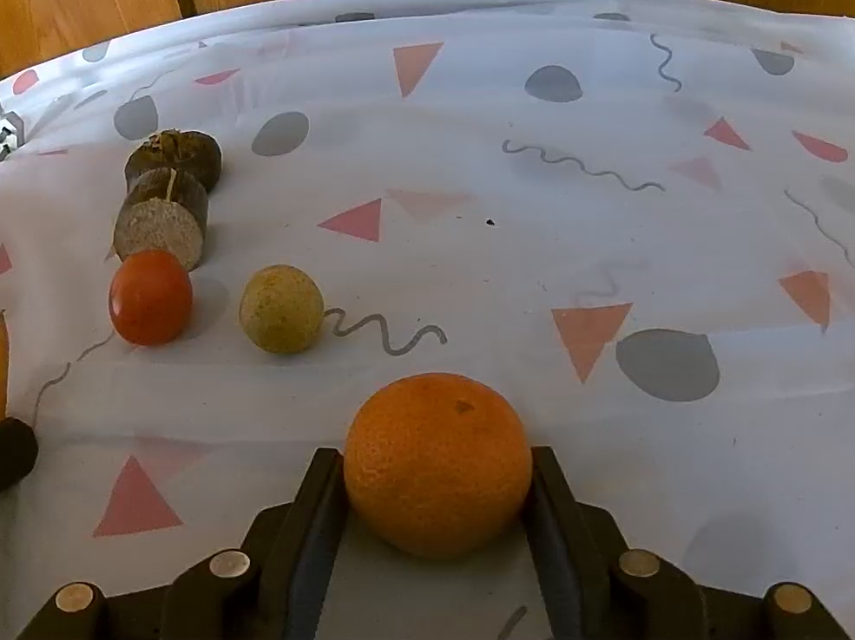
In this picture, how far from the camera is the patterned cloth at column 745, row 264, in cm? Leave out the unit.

16.2

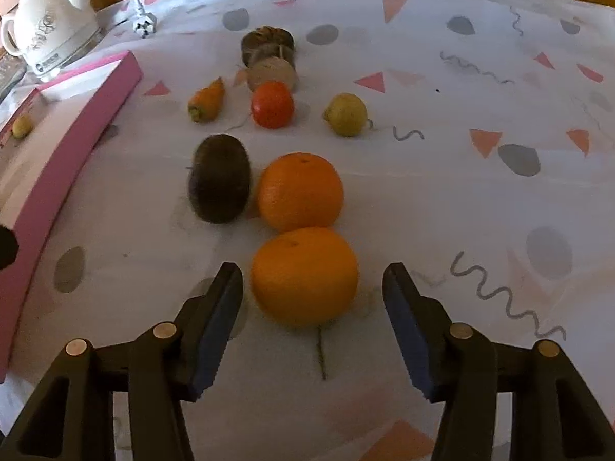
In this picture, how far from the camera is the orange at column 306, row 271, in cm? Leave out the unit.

10.5

